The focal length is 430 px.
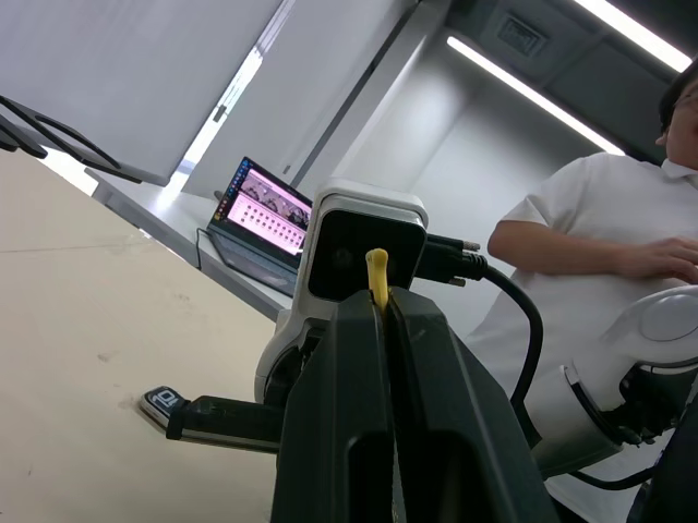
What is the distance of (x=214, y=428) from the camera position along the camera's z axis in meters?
0.167

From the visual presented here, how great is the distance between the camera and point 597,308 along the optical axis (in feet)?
2.511

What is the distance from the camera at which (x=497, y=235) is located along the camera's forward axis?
0.898 m

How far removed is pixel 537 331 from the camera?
0.210 m

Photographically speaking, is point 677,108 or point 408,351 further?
point 677,108

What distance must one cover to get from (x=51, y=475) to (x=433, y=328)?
0.259 meters

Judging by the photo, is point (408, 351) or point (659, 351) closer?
point (408, 351)

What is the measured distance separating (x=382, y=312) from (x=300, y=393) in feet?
0.083

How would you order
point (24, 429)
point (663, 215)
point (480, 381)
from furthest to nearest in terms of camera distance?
point (663, 215) > point (24, 429) > point (480, 381)

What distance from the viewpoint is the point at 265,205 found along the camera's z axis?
4.890ft

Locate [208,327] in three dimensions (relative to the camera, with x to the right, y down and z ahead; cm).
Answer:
(-16.9, 8.5, 53.3)

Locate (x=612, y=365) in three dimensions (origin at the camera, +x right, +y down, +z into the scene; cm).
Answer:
(17.3, 6.8, 27.0)

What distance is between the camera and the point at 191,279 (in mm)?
657

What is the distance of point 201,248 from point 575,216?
864 mm

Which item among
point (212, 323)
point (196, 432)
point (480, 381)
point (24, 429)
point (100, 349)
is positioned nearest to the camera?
point (480, 381)

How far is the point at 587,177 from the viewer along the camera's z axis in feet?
2.898

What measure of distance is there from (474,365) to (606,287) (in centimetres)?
84.7

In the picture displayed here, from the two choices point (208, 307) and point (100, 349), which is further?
point (208, 307)

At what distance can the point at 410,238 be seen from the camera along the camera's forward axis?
0.164 m

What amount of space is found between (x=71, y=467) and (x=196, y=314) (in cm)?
31.1

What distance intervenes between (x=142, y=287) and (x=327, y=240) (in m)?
0.429

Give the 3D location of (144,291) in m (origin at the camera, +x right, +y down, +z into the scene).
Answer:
(-0.240, 0.039, 0.513)

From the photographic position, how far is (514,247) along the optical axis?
2.869 ft
